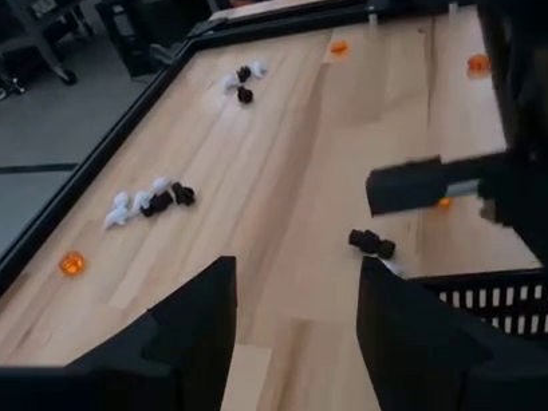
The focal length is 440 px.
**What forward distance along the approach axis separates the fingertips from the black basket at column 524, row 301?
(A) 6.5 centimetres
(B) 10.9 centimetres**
(B) 10.9 centimetres

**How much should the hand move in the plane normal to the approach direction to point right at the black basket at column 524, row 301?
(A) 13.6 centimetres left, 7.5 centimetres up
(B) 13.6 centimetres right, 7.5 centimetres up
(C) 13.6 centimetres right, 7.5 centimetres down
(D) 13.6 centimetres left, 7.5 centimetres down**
(C) 13.6 centimetres right, 7.5 centimetres down

